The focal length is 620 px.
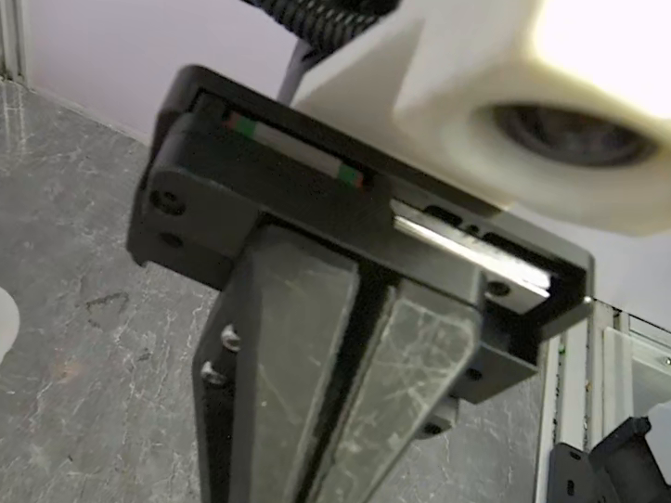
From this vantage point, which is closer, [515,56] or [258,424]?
[515,56]

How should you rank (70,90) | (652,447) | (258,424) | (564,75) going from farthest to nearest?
(70,90)
(652,447)
(258,424)
(564,75)

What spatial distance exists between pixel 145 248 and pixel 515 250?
8.7 cm

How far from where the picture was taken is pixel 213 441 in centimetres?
14.2

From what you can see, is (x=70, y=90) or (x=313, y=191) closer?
(x=313, y=191)

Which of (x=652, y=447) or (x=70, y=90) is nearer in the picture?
(x=652, y=447)

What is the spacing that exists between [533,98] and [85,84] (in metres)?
0.810

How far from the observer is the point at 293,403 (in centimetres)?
11.3

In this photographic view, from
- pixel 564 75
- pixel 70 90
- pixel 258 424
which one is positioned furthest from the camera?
pixel 70 90

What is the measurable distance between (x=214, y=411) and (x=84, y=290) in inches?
18.18

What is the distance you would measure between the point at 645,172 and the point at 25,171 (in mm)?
684

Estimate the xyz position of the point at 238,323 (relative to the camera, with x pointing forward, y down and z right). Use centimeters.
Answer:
(12.2, 1.3, -2.0)

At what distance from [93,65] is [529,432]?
0.626 metres

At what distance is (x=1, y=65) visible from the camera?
780 mm

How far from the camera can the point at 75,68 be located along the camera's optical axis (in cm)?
76.9

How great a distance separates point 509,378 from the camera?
0.159 metres

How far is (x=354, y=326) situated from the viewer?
12.5cm

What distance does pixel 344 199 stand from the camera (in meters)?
0.126

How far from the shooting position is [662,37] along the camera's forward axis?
60mm

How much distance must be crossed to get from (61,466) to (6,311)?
0.123m

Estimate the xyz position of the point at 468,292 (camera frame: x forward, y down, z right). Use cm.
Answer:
(12.9, 0.8, 2.5)

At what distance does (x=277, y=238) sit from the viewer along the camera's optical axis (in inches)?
4.70

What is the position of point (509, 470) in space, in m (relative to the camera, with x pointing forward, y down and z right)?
(0.566, 0.182, 0.149)
